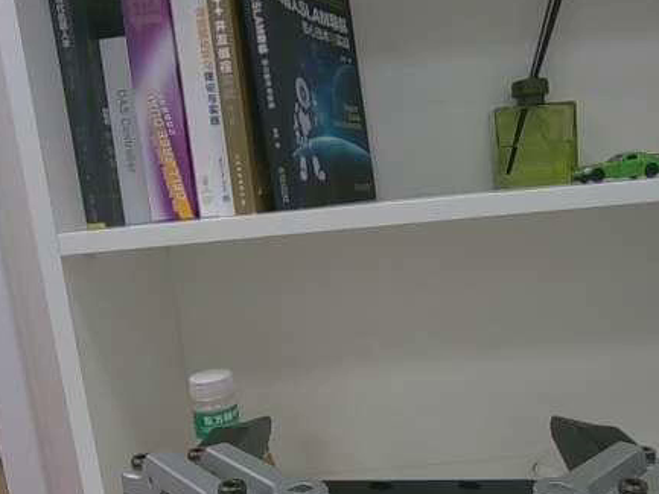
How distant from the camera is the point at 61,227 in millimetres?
517

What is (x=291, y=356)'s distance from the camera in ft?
2.440

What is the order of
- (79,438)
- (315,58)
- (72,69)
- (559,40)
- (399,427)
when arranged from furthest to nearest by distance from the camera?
(399,427)
(559,40)
(315,58)
(72,69)
(79,438)

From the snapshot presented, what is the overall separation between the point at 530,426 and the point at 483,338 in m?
0.131

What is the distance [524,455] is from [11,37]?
68.4 centimetres

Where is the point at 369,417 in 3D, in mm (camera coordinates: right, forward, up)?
(50, 742, -215)

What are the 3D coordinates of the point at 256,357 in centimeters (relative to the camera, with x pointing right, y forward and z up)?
(-8.9, 74.8, -13.9)

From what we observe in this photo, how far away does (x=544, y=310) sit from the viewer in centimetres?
70.8

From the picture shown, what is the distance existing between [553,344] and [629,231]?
0.532 feet

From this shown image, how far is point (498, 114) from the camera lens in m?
0.658

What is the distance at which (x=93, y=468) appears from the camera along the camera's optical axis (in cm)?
51.3

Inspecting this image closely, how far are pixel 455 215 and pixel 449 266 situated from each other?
296 mm

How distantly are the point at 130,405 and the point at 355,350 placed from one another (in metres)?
0.267

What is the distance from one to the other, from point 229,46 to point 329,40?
0.153 m

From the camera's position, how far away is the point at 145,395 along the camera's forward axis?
63.2cm

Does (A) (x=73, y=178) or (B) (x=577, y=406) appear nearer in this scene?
(A) (x=73, y=178)

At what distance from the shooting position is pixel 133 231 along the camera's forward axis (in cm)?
49.2

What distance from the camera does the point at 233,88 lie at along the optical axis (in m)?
0.525

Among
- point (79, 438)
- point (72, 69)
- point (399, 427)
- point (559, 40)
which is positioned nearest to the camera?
point (79, 438)

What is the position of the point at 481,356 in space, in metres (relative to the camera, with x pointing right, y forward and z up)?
(0.188, 0.721, -0.135)

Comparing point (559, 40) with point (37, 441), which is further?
point (37, 441)

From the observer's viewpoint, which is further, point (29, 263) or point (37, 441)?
point (37, 441)

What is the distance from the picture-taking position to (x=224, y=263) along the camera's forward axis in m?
0.740
